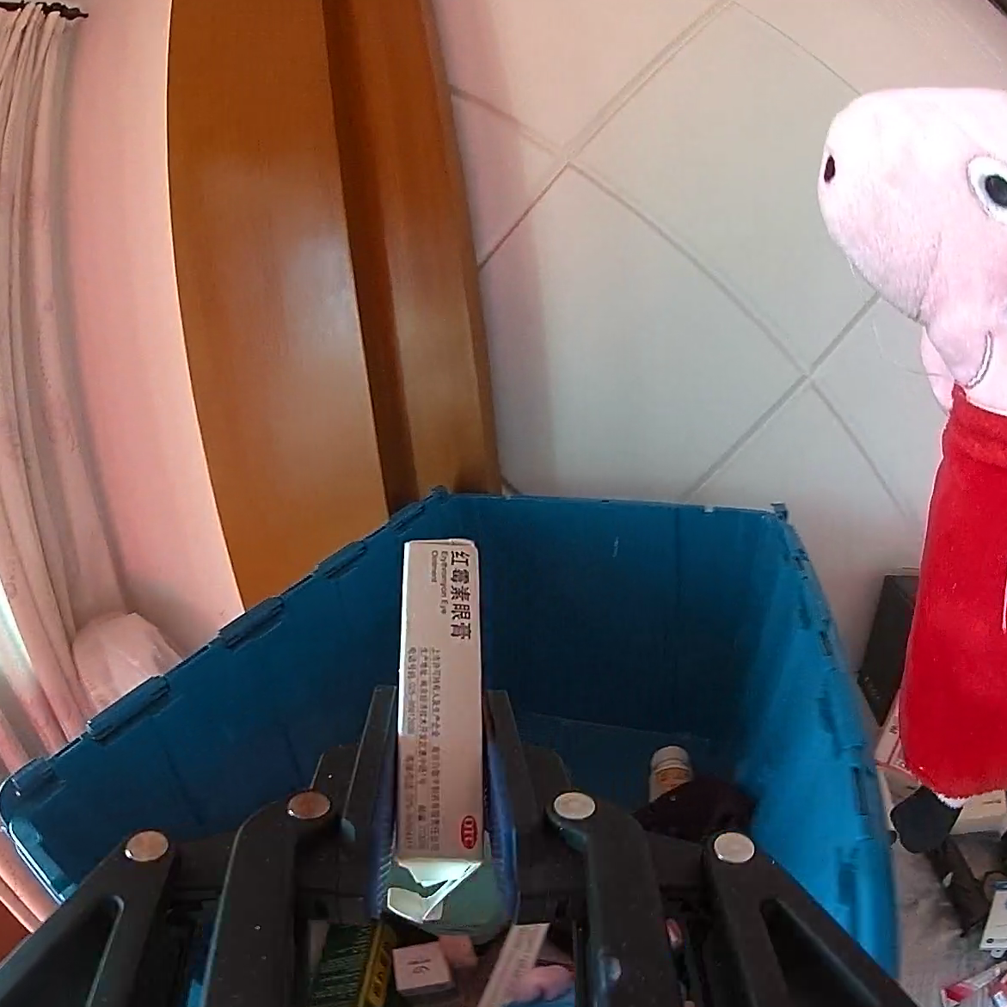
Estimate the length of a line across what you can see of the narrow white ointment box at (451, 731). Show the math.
Actual size ~ 1.7 cm
Opposite edges: (397, 729), (482, 733)
Size in pixels = sqrt((482 - 397)**2 + (733 - 729)**2) = 85 px
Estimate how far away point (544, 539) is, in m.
0.60
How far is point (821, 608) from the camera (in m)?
0.29
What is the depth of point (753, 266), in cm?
49.0
